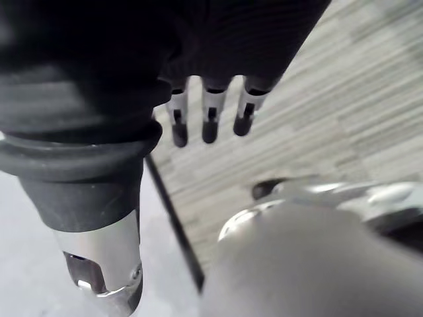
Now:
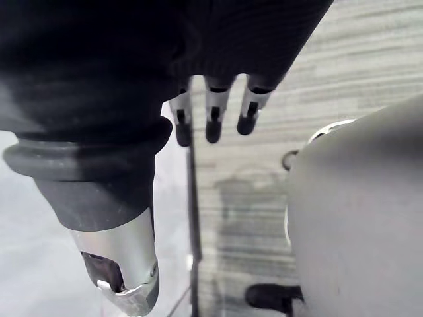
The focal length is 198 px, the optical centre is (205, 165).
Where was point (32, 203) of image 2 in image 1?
out of view
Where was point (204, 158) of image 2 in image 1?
[188, 215]
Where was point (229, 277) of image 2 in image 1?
out of view
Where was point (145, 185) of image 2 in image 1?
on the gripper
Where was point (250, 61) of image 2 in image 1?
on the gripper
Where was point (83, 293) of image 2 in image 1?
out of view
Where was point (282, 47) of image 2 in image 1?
on the gripper
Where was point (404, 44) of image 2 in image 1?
[309, 64]
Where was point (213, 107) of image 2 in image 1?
on the gripper
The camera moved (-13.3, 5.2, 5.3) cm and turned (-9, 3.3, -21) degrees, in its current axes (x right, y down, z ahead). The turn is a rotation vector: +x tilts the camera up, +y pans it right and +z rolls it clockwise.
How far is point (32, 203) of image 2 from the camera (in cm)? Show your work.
In image 1: out of view, so can't triangulate
Depth ≈ 22.3 cm
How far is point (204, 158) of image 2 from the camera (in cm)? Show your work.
In image 1: (188, 215)
Lens distortion: small
Corrected for the turn = (188, 215) rotated by (9, -3.3, 21) degrees = (166, 173)
Parallax in x = 166 - 204 = -38 px
Pixels from centre = 166 - 205 = -39 px
Depth = (focal length * move right - pixels from centre * move ahead) / parallax = (198 * (-13.3) - (-39) * 5.3) / (-38) = (-2633.4 - (-206.7)) / (-38) = -2426.7 / (-38) = 63.9 cm
